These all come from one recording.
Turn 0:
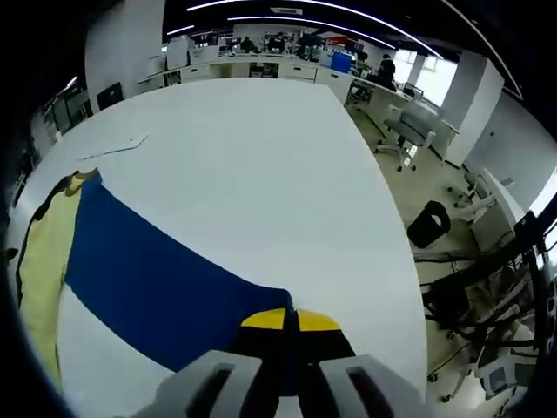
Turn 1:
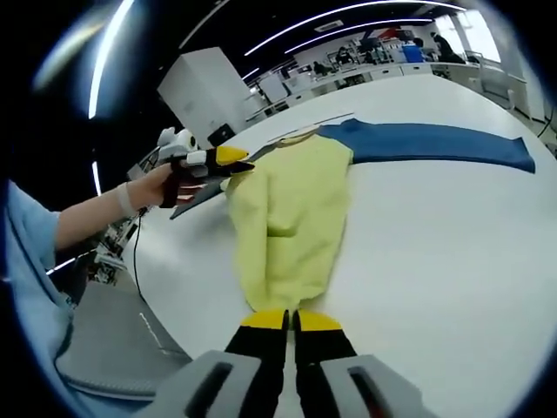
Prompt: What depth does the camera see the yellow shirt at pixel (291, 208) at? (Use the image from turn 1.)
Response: 20.9 cm

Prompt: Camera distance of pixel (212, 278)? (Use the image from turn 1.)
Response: 21.9 cm

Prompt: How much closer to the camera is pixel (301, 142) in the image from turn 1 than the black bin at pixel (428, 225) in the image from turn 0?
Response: 64.2 cm

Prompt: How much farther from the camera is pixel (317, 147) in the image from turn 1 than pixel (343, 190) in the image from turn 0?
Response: 9.2 cm

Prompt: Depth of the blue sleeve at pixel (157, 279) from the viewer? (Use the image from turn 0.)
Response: 12.4 cm

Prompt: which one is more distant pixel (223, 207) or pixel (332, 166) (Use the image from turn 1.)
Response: pixel (223, 207)

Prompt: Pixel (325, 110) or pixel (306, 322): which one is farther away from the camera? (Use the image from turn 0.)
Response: pixel (325, 110)

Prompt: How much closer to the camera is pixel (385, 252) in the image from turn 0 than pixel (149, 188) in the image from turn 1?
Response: 7.9 cm

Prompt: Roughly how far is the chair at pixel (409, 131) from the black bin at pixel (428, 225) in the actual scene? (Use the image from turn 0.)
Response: 127.6 cm

